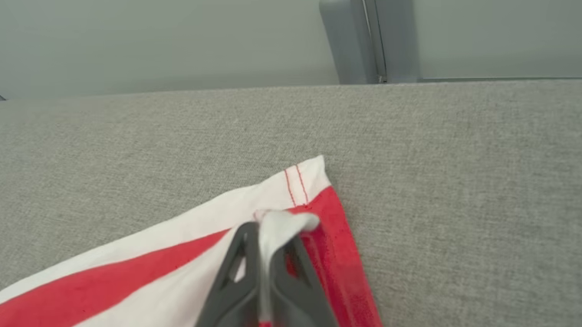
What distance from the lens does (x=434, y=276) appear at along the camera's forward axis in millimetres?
135

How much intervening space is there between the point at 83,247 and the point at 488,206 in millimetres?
187

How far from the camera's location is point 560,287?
0.124 metres

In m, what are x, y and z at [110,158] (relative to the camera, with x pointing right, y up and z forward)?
(-0.113, 0.003, 0.228)

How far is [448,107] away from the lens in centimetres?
18.6

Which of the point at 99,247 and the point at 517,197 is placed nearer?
the point at 517,197

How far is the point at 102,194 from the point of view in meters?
0.208

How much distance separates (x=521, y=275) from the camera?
0.129 metres

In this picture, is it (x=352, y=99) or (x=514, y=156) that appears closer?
(x=514, y=156)

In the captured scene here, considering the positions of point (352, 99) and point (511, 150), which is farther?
point (352, 99)

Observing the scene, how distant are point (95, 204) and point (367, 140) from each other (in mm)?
151

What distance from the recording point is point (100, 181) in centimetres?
21.6

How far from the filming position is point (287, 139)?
20.1 centimetres

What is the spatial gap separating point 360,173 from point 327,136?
0.099 feet

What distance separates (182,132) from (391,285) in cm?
15.0

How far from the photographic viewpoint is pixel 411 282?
136 millimetres

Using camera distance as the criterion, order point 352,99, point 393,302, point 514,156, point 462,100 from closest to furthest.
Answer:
point 393,302 < point 514,156 < point 462,100 < point 352,99

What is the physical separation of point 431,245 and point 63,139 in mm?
249

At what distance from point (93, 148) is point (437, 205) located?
0.210 metres

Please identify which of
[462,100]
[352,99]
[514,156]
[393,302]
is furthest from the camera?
[352,99]

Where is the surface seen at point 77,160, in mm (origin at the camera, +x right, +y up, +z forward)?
(-141, 3, 237)

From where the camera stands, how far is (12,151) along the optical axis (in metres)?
0.270

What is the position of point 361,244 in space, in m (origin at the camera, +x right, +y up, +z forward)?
(0.027, -0.032, 0.150)
